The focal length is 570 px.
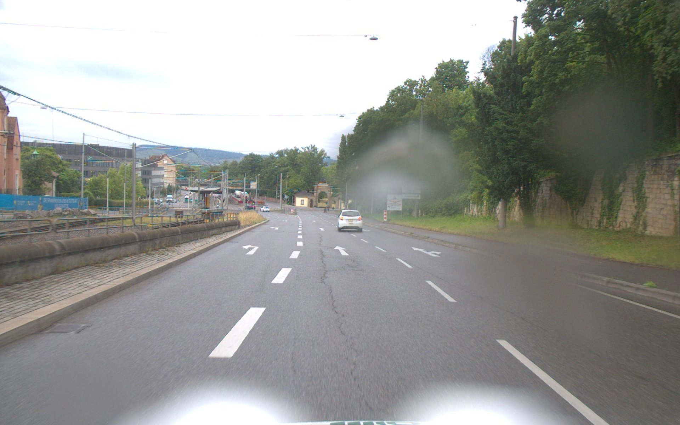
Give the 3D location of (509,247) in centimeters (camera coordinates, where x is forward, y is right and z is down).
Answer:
(2069, 591, 132)

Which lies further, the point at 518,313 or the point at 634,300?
the point at 634,300

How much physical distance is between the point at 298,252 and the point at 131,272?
26.8 feet

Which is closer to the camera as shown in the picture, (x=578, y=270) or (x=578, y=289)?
(x=578, y=289)

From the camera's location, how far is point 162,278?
38.7ft

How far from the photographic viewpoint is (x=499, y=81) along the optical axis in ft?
101

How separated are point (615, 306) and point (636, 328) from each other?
1721mm

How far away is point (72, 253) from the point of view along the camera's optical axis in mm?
11844

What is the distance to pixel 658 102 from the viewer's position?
2619 centimetres

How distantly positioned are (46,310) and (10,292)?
5.57ft

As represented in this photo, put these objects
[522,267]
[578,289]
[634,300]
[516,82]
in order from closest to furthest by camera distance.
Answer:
[634,300] < [578,289] < [522,267] < [516,82]

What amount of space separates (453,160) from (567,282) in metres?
43.7

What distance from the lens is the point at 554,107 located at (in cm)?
2626

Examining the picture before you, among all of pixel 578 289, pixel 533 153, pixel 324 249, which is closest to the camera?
pixel 578 289

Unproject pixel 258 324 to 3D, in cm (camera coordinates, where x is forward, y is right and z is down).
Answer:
(742, -114, 143)

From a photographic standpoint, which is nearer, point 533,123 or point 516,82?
point 533,123

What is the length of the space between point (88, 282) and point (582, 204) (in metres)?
24.8

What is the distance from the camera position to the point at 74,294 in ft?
28.7

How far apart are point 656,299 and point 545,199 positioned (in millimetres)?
23655

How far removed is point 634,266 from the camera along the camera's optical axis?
14.2 meters

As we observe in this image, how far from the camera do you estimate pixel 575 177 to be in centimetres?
2695

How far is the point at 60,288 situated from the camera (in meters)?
9.35

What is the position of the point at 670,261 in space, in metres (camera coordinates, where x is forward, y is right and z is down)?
(14.51, 8.25, 1.26)
